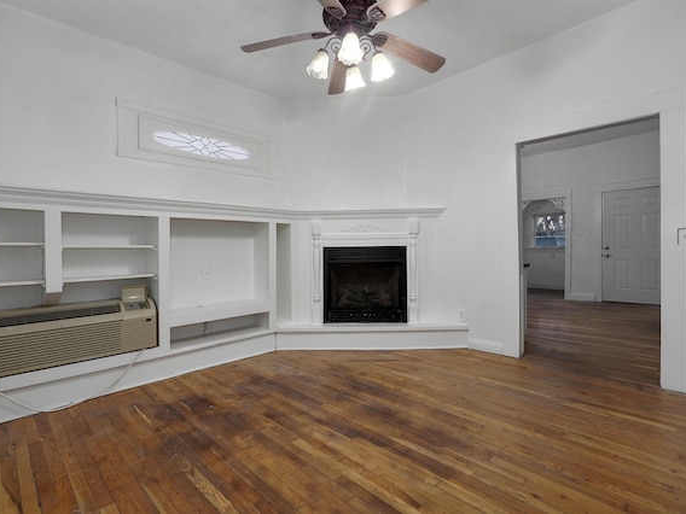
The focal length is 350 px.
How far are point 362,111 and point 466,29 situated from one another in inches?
55.2

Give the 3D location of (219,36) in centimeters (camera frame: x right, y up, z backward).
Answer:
(-103, 182, -289)

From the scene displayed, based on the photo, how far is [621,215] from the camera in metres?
6.58

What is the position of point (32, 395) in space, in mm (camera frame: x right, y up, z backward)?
(-2080, -924, -2291)

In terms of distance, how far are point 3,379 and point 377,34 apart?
125 inches

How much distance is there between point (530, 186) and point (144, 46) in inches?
293

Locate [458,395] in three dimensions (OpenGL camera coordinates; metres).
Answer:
(0.82, -0.99, -2.56)

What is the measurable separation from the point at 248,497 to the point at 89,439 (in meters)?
1.12

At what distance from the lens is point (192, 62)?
325 centimetres

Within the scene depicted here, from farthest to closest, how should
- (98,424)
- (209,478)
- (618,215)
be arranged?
(618,215) → (98,424) → (209,478)

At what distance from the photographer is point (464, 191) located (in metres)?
3.74

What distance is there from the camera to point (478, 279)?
3664 mm

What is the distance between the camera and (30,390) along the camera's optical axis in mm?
2287

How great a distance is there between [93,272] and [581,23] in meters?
4.41

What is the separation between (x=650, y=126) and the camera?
5.68 meters

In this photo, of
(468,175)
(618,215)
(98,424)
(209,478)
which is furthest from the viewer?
(618,215)

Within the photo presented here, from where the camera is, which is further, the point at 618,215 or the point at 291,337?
the point at 618,215

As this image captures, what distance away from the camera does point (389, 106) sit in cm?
408

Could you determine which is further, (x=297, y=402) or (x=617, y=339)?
(x=617, y=339)

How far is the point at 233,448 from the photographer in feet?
6.14

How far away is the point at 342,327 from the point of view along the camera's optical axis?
12.3ft

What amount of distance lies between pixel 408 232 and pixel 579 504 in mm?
2724
